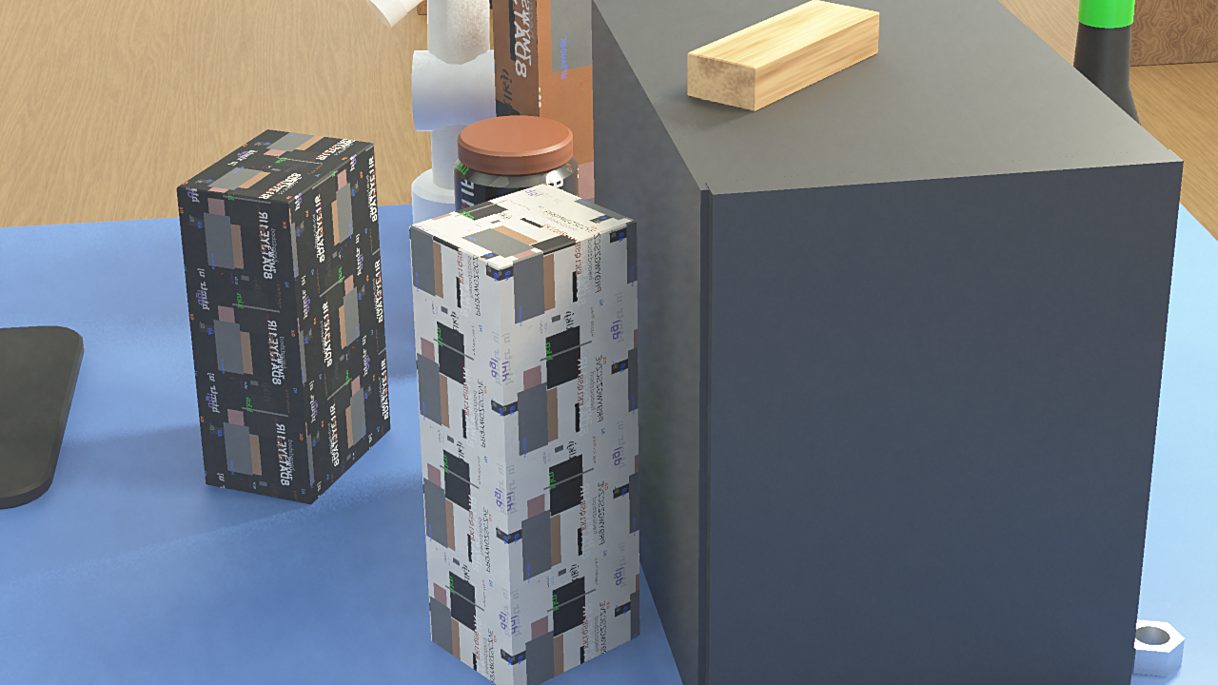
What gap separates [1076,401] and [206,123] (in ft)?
10.581

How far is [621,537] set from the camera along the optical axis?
3.429ft

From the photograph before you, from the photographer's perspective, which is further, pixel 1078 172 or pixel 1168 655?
pixel 1168 655

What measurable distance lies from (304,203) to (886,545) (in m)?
0.357

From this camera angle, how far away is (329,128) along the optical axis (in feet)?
13.089

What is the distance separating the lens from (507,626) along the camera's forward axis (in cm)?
101.7

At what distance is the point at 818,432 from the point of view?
947 millimetres

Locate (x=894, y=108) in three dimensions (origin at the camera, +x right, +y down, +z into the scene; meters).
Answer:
(0.125, -0.102, 0.986)

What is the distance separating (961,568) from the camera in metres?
0.987

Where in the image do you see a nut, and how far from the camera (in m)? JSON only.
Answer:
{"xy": [1156, 649], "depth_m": 1.036}

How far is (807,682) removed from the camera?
3.278 ft

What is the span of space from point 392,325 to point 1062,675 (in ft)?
1.767

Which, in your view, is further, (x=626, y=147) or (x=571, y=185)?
(x=571, y=185)

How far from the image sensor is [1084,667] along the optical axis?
40.18 inches

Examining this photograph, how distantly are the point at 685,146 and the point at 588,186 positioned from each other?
45.3cm

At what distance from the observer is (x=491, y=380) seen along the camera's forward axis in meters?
0.969

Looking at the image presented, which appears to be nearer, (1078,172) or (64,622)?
(1078,172)

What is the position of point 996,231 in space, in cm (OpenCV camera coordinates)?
(15.8, -4.5, 92.1)
